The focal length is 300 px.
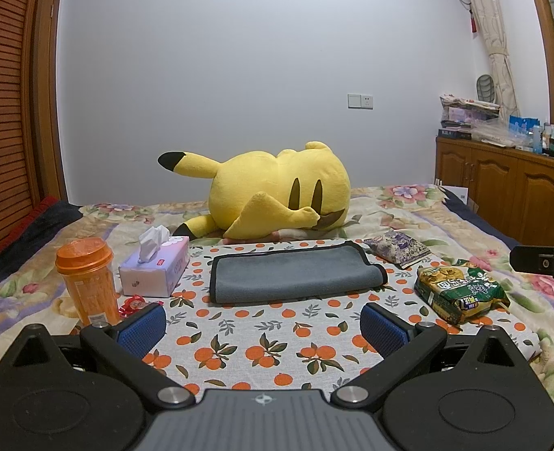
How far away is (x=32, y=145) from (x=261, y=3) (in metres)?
1.521

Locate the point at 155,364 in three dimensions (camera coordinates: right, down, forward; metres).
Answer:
(-0.148, 0.170, 0.321)

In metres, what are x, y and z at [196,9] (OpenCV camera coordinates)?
(-0.477, -1.327, 1.458)

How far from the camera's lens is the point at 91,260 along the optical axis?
0.319 meters

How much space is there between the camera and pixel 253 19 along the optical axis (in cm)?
152.5

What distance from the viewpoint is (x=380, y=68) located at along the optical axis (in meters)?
1.690

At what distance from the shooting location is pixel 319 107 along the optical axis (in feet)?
5.713

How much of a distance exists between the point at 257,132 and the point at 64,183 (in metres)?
1.321

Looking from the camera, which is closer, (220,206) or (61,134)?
(220,206)

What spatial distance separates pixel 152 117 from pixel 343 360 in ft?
5.759

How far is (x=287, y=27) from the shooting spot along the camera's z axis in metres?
1.564

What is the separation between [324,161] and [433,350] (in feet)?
2.441

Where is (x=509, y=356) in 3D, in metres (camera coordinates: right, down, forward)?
(0.072, 0.039, 0.066)

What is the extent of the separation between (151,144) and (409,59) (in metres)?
1.771

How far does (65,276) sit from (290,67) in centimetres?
171.7

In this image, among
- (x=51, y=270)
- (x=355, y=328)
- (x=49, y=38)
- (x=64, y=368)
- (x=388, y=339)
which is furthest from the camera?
(x=49, y=38)

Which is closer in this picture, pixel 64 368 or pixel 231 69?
pixel 64 368

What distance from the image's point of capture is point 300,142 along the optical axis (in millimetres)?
1798

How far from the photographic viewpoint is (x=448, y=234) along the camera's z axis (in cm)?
77.3

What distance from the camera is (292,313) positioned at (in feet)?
1.431

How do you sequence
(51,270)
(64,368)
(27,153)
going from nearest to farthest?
(64,368) → (51,270) → (27,153)

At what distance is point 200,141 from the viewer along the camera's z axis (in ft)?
5.669

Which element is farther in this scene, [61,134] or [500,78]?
[61,134]
